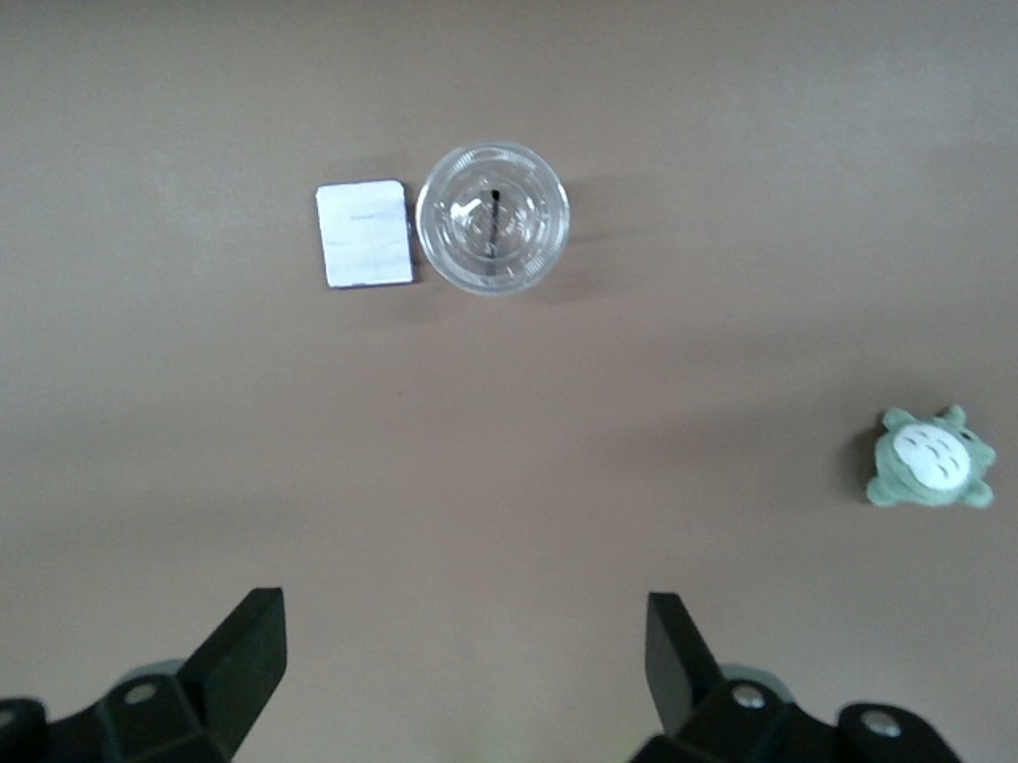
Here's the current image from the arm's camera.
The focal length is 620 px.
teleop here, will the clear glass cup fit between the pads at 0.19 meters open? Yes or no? Yes
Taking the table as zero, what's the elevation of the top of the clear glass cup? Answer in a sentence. Its top is 0.154 meters up.
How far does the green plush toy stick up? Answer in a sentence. It stands 0.072 meters high.
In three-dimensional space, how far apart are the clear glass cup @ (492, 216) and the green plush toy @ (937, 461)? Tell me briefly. About 0.436 meters, straight-line.
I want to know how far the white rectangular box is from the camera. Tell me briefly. Roughly 0.532 meters from the viewpoint.
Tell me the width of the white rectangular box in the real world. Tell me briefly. Probably around 0.073 meters.
